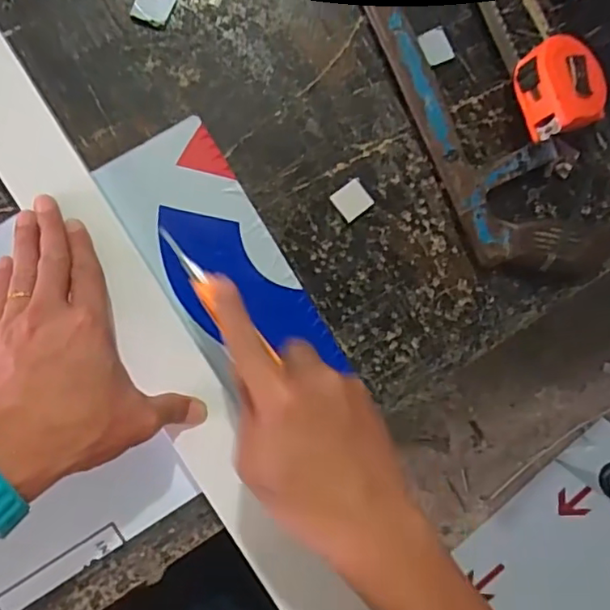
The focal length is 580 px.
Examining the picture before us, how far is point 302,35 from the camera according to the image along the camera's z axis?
0.448m

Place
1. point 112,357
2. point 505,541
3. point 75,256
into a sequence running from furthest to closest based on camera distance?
point 505,541 → point 75,256 → point 112,357

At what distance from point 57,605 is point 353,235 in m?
0.356

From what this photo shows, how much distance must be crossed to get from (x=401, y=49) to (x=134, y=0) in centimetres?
20.6

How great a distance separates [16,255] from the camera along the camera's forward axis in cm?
37.4

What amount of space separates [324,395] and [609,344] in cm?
129.0

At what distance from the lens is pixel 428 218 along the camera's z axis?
466mm

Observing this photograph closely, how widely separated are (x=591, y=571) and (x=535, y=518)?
0.164m

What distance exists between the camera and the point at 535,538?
1250 millimetres

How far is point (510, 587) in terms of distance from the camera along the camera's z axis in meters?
1.200

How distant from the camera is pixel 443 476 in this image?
132.7 cm

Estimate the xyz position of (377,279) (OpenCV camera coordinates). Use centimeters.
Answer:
(5.8, -2.0, 45.9)

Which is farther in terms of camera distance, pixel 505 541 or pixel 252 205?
pixel 505 541

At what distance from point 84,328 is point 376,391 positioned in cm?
22.9

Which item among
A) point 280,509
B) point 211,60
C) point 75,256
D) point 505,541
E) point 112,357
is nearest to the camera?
point 280,509

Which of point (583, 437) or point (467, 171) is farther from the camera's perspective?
point (583, 437)

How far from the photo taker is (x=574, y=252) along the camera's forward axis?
449 millimetres

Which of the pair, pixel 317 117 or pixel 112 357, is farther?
pixel 317 117

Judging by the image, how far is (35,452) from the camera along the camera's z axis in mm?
304

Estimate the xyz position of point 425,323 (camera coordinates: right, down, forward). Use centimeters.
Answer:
(9.8, 1.5, 46.6)

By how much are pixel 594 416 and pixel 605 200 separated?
1.067 m

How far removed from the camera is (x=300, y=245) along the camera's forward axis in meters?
0.450

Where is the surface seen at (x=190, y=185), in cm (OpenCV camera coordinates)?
(-8.6, -9.0, 43.3)
